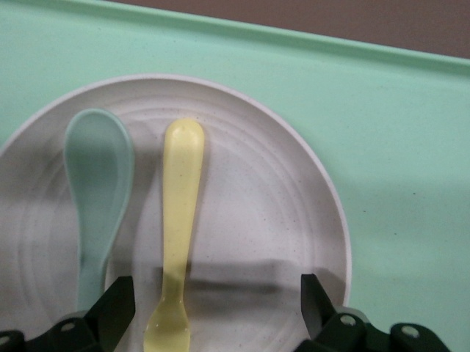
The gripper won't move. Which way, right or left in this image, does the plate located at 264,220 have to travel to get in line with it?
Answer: left
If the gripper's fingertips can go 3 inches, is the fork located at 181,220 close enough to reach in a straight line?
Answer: yes
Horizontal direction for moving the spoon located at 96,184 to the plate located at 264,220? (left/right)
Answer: right
